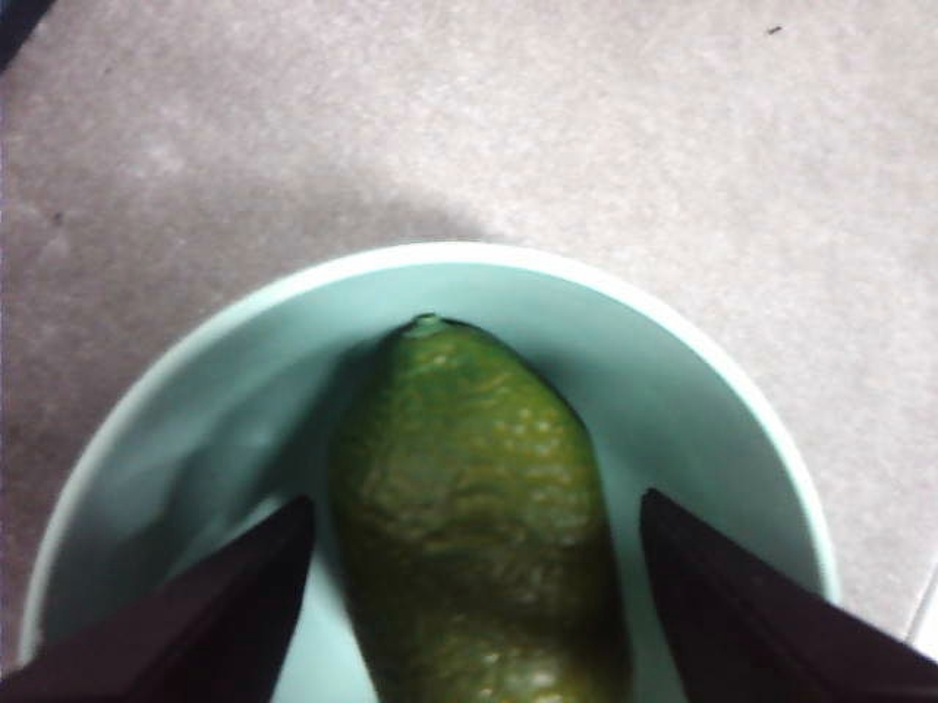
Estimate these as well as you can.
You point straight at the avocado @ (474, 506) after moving 0 cm left and 1 cm up.
